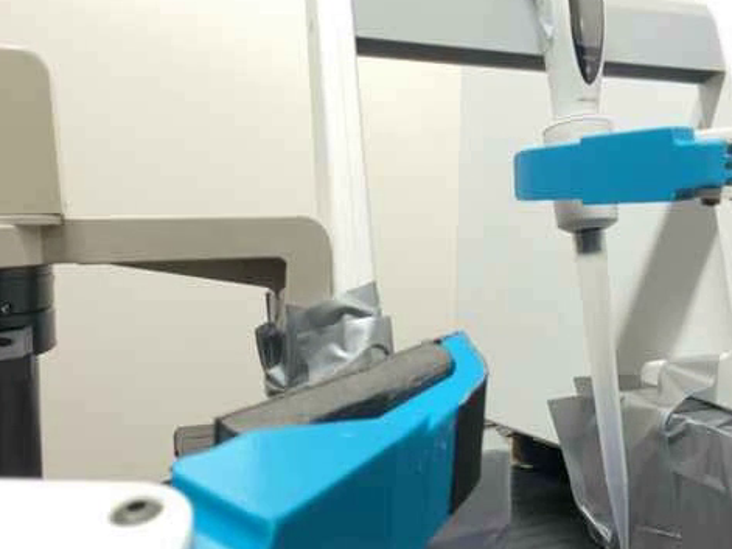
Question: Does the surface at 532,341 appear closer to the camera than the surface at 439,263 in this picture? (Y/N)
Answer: Y

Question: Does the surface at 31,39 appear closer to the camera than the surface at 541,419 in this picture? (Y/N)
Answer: N

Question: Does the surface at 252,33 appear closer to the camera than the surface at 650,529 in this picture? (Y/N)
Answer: N

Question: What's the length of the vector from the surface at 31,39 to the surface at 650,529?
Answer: The distance is about 86.4 centimeters.

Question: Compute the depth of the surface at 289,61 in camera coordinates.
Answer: 94.9 centimeters or so.

